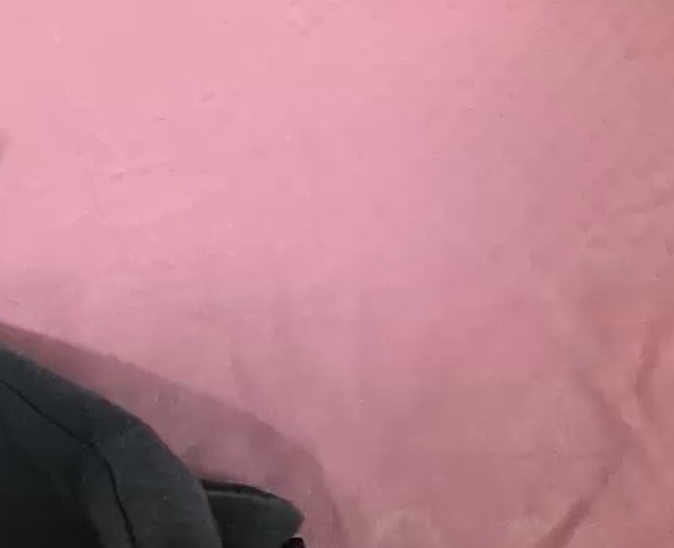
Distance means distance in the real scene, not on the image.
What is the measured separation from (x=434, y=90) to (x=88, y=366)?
0.13 meters

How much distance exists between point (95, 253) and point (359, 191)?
82 millimetres

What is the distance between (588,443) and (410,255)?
2.51 inches

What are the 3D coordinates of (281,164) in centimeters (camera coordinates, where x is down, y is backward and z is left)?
(-3.3, -19.1, 1.6)

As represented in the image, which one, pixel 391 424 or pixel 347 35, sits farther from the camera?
pixel 347 35

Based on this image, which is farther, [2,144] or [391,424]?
[2,144]

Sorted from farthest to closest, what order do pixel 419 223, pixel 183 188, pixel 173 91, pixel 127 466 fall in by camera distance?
1. pixel 173 91
2. pixel 183 188
3. pixel 419 223
4. pixel 127 466

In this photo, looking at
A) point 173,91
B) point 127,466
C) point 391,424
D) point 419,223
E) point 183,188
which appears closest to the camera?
point 127,466

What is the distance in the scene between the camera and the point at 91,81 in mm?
238

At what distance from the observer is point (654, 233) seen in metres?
0.16

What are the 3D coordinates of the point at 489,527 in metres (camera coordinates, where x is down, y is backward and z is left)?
(0.051, -0.124, -0.033)

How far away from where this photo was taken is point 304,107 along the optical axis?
0.20m

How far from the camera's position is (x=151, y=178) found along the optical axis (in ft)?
0.65

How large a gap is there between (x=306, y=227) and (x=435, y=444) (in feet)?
0.23

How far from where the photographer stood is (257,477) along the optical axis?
0.456 ft

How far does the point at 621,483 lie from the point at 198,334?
11.0cm

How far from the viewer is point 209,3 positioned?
0.25 m

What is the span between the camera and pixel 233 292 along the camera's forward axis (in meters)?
0.17

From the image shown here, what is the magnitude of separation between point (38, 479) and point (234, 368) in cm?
5.6

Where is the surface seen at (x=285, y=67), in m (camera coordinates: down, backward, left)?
(-0.072, -0.215, 0.015)

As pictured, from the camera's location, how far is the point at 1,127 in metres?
0.24

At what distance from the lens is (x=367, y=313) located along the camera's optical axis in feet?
0.52
